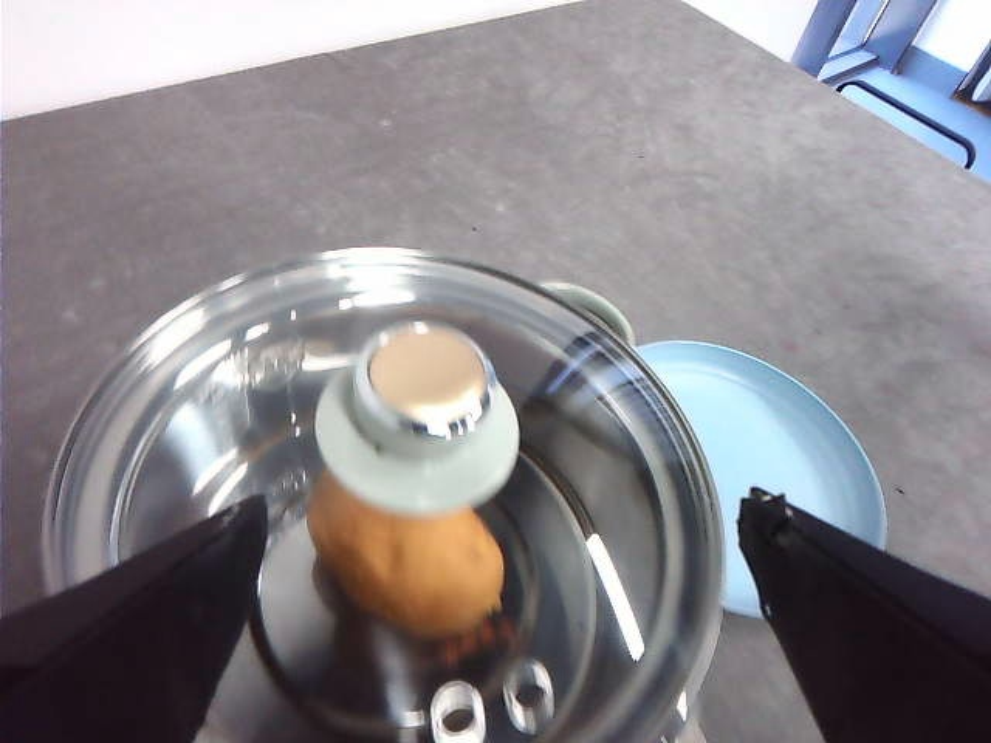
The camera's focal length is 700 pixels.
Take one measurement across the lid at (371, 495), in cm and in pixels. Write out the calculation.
Physical span ≈ 24.4 cm
Opposite edges: (50, 493), (714, 498)
Span in the image = √((714 - 50)² + (498 - 493)²) = 664 px
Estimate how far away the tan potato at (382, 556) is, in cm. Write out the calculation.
Physical span ≈ 8.4 cm
Opposite edges: (313, 539), (501, 587)
Span in the image = √((501 - 313)² + (587 - 539)²) = 194 px
Distance from the camera = focal length · physical span / span in the image = 700 · 8.4 / 194 = 30.3 cm
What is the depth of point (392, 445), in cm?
22.7
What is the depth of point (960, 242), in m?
0.714
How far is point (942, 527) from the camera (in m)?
0.476
